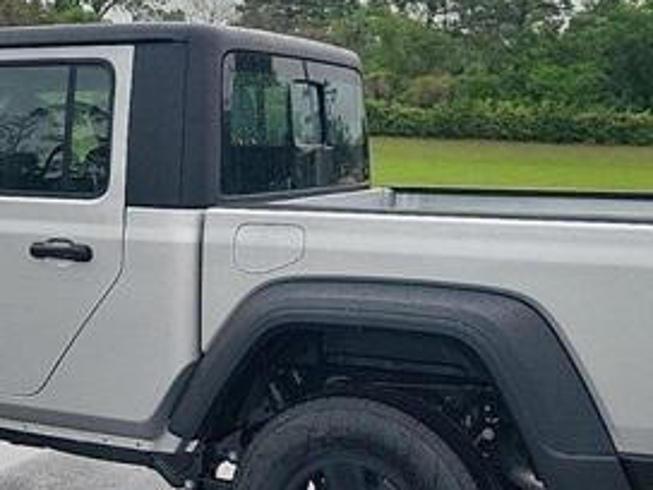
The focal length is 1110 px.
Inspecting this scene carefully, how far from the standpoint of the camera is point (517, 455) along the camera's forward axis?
142 inches

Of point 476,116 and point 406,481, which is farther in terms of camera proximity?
point 476,116

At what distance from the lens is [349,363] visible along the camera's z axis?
3602 millimetres

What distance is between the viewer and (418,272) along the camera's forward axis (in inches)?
126

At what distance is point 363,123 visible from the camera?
4.95m

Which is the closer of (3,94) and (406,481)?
(406,481)

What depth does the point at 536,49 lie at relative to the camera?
65.9m

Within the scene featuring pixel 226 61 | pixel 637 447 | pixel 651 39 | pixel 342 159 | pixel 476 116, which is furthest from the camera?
pixel 651 39

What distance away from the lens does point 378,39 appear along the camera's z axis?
217ft

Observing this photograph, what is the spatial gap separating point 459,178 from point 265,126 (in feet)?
89.9

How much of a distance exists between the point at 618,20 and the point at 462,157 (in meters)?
24.9

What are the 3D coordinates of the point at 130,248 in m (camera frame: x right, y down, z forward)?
(-0.63, 0.01, 3.52)

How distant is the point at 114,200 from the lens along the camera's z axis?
3565mm

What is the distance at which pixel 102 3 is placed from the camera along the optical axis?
66.0 m

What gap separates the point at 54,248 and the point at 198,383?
2.24 feet

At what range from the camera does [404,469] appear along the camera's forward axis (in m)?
3.20

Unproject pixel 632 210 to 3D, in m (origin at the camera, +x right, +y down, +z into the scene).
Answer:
(1.07, -0.12, 4.12)

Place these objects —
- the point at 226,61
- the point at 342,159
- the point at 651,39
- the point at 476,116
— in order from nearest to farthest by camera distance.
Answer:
the point at 226,61 → the point at 342,159 → the point at 476,116 → the point at 651,39

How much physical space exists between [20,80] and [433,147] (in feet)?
139

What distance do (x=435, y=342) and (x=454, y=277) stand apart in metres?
0.22

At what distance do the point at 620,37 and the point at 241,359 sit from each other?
6111 cm

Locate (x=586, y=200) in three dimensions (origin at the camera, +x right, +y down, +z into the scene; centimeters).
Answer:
(102, -18, 459)

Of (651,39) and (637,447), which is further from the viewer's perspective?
(651,39)
